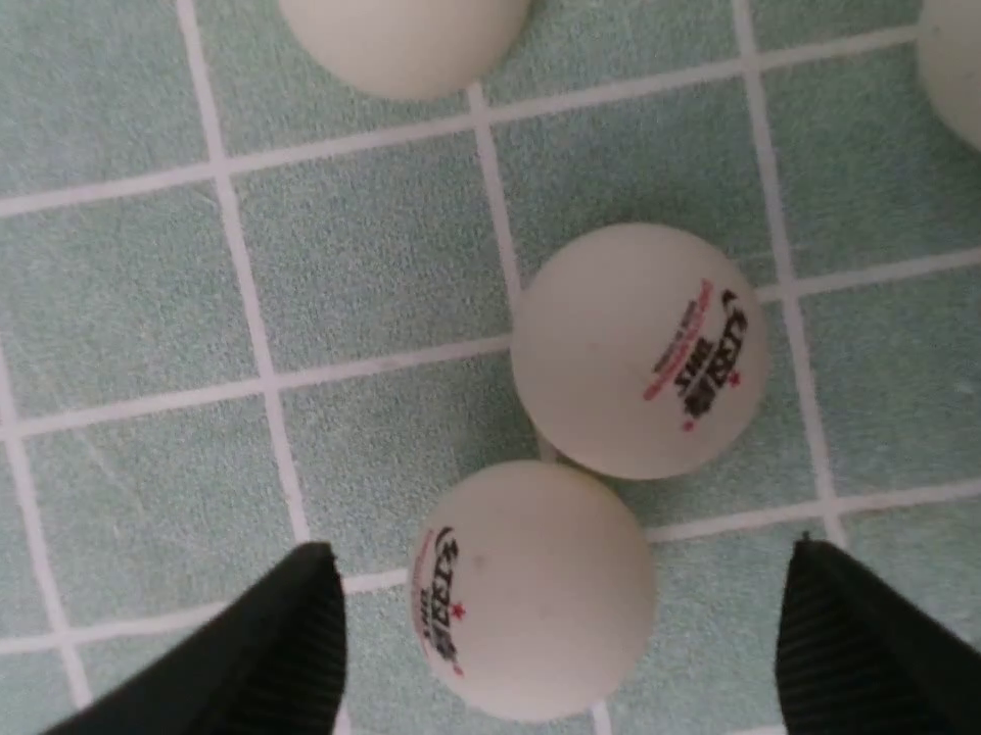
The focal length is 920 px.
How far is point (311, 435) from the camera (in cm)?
17.0
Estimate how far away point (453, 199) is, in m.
0.17
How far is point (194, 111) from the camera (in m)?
0.17
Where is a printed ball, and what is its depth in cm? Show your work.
Location: (531, 592)
Edges: (411, 592), (655, 592)
Size in the image = 655 − 411 = 244 px
Physical size ≈ 3.7 cm
Distance from the camera = focal length × physical size ÷ size in the image = 920 × 3.7 ÷ 244 = 14.0 cm
